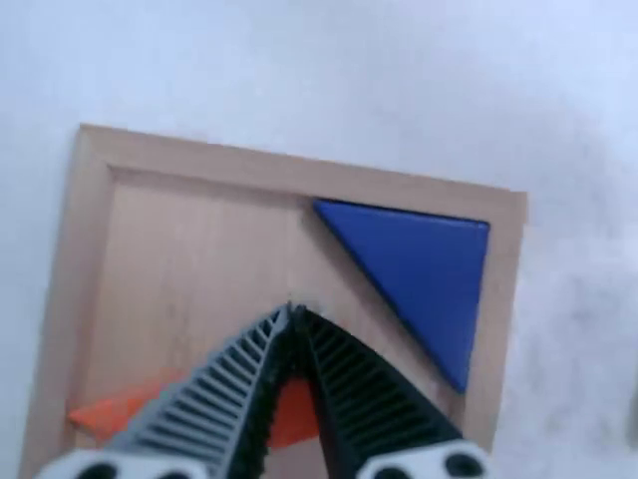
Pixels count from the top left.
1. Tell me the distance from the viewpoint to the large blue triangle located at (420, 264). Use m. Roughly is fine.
Roughly 0.13 m.
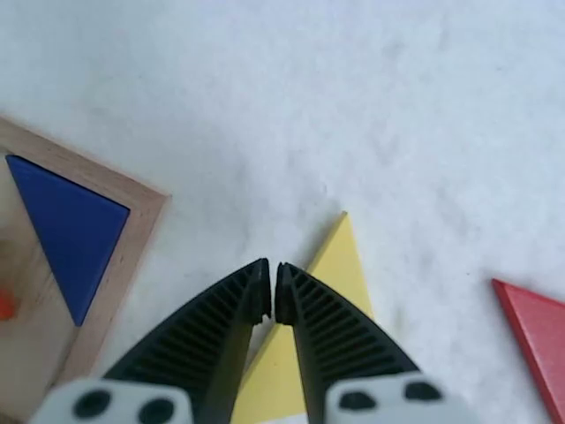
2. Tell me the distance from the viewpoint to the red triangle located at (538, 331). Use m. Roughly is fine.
Roughly 0.14 m.
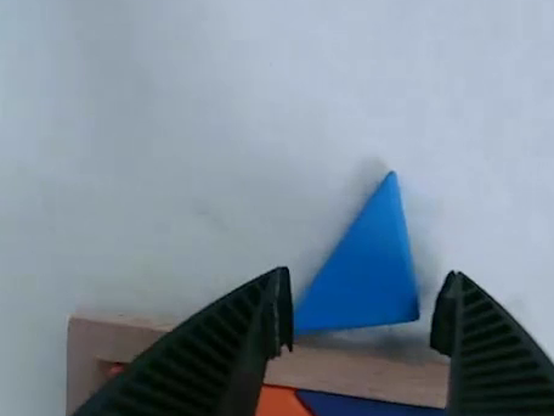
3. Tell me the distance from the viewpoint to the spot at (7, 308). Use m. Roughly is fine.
Roughly 0.18 m.
